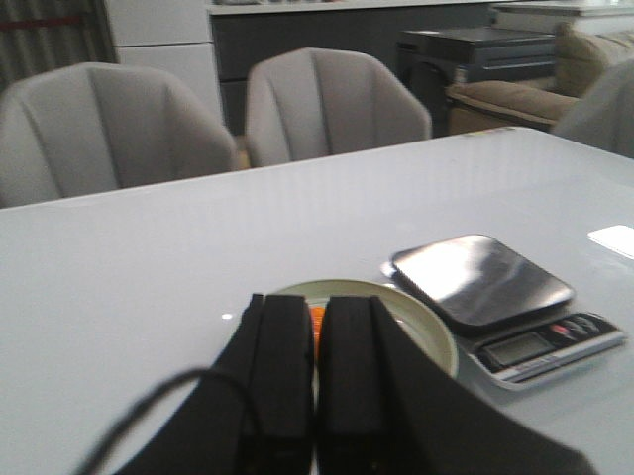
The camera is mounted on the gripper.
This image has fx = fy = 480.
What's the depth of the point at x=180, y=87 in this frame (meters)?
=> The camera is 1.118 meters from the point at x=180, y=87.
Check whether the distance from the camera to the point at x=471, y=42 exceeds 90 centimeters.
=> yes
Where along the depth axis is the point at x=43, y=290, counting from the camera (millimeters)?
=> Depth: 571 millimeters.
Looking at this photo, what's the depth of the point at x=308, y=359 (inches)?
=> Approximately 3.5 inches.
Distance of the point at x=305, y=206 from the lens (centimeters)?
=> 76.4 centimeters.
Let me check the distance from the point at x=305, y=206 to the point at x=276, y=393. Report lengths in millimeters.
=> approx 686 millimeters
